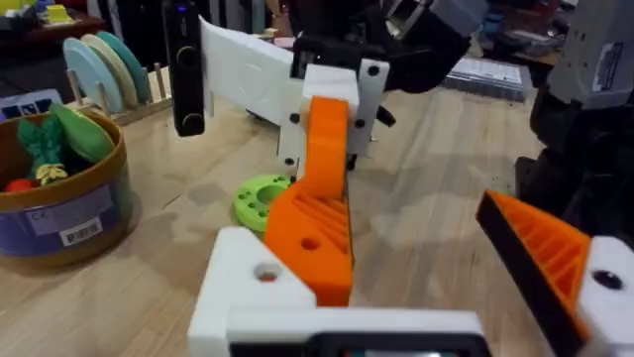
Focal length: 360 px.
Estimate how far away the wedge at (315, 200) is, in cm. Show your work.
Real size ≈ 3.8 cm
Endpoints: (271, 202), (347, 200)
Apparent size = √((347 − 271)² + (202 − 200)²) = 76 px
Depth = focal length × real size / apparent size = 360 × 3.8 / 76 = 18.0 cm
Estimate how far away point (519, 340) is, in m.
0.317
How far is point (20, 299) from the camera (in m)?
0.308
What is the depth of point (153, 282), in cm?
33.3
